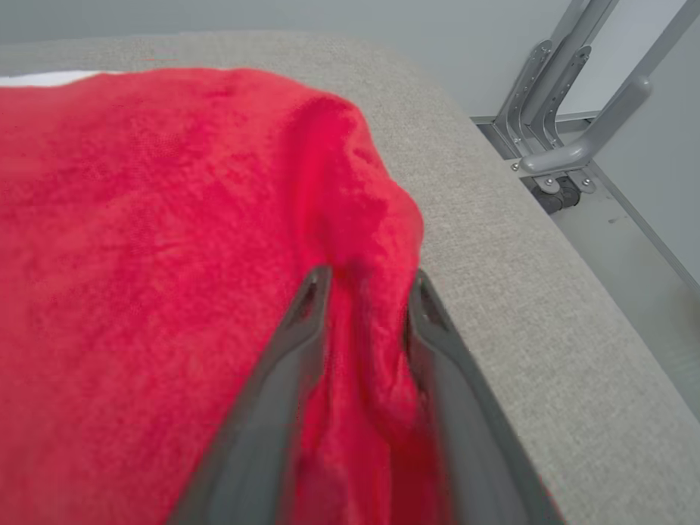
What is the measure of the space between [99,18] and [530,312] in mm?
552

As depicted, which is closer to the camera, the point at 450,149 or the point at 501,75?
the point at 450,149

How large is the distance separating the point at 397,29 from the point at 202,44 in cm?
42.6

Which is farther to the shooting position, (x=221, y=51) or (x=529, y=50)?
(x=529, y=50)

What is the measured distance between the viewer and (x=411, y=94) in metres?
0.237

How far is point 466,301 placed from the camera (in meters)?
0.156

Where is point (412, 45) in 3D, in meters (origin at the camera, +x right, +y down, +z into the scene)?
(0.100, -0.351, 0.581)

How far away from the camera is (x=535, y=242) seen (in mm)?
183

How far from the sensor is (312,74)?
22.6 cm

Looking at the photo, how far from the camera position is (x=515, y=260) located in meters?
0.174

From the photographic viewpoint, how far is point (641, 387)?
144mm

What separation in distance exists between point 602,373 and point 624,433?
2.3 centimetres

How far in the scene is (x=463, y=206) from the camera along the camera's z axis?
0.187 metres

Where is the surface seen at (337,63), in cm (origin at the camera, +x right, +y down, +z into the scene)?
(-0.8, -13.2, 24.2)

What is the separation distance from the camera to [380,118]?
212 mm

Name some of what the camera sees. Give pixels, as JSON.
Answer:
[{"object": "folded red cloth garment", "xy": [116, 253]}]

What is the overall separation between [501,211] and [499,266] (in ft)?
0.122

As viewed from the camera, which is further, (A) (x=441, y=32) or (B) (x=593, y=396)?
(A) (x=441, y=32)
